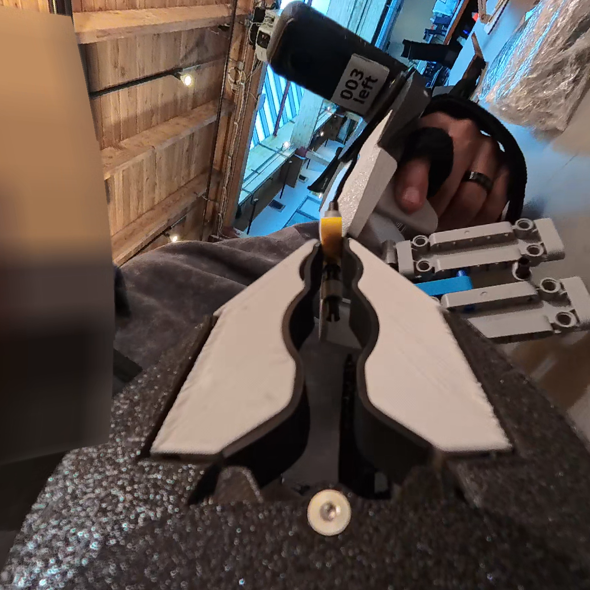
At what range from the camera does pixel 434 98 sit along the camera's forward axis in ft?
0.74

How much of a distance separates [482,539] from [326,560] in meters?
0.02

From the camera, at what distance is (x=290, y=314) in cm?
9.5

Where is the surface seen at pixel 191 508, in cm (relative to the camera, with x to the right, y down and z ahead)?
(-1.4, 3.0, 5.6)

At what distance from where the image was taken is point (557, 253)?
13.7cm

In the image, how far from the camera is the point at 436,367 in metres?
0.08

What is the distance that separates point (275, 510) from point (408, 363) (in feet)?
0.13

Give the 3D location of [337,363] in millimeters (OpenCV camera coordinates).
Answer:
(51, 74, 397)

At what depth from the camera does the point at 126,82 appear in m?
3.90

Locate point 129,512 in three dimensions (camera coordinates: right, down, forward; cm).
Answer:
(-2.4, 3.3, 6.0)

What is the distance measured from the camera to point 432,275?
153mm

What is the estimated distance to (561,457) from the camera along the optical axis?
5.8cm

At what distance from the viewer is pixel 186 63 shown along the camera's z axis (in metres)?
4.56

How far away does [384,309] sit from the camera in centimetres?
9.4
